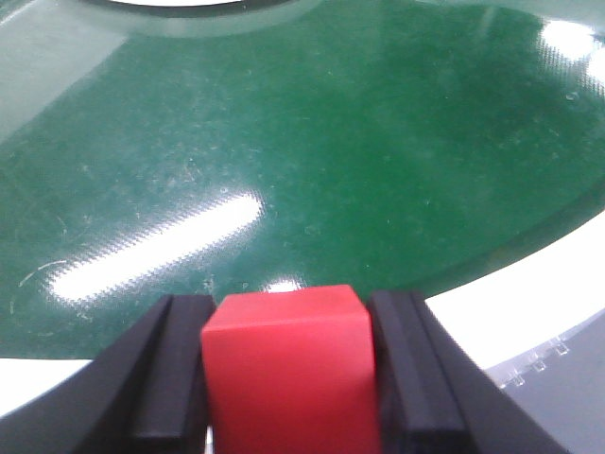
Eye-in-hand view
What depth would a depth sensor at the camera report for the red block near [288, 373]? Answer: Approx. 9.4 centimetres
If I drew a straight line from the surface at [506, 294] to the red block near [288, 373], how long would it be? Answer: Approx. 29.7 centimetres
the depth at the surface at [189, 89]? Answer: Approx. 54.7 centimetres
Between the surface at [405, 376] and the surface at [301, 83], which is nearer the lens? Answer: The surface at [405, 376]
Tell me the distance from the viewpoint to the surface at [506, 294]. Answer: Approx. 34.5 centimetres
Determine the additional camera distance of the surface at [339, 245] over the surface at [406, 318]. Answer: Approx. 31.7 centimetres
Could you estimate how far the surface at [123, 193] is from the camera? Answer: Approx. 45.4 centimetres
